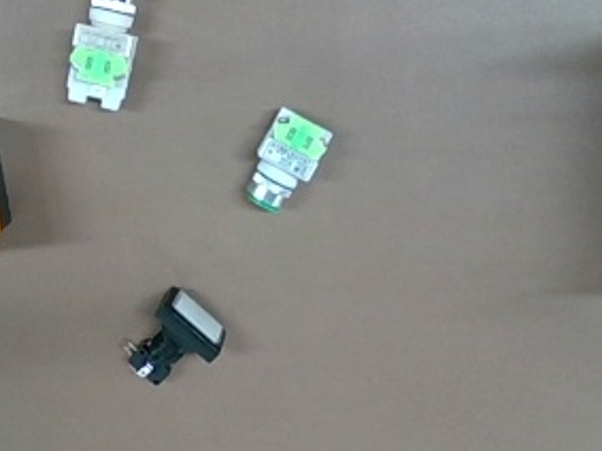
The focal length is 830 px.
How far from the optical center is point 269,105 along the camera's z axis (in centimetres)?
54.8

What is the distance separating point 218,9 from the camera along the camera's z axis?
53.2 centimetres

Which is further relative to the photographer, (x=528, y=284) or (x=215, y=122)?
(x=528, y=284)

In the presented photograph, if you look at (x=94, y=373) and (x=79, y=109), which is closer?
(x=79, y=109)

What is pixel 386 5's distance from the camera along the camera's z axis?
54.1 centimetres

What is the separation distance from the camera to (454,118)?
560 mm

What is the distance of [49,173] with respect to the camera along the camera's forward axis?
1.788ft

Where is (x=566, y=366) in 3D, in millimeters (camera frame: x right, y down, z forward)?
(188, 100, 604)

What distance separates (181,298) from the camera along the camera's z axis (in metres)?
0.552

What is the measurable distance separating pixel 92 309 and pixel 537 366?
317 mm

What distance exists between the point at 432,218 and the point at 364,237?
0.048m

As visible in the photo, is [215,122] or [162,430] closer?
[215,122]

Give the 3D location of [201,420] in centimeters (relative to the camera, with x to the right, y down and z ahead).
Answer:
(-7.2, 13.9, 59.1)

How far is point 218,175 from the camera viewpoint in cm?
55.5

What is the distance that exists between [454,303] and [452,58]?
16.8 cm

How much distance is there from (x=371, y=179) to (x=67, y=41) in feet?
0.729

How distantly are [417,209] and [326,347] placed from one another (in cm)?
11.6

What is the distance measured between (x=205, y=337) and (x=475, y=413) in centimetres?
20.8

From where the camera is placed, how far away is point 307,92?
54.8 cm

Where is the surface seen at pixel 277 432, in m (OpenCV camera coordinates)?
(-0.018, 0.149, 0.597)

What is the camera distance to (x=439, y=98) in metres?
0.556
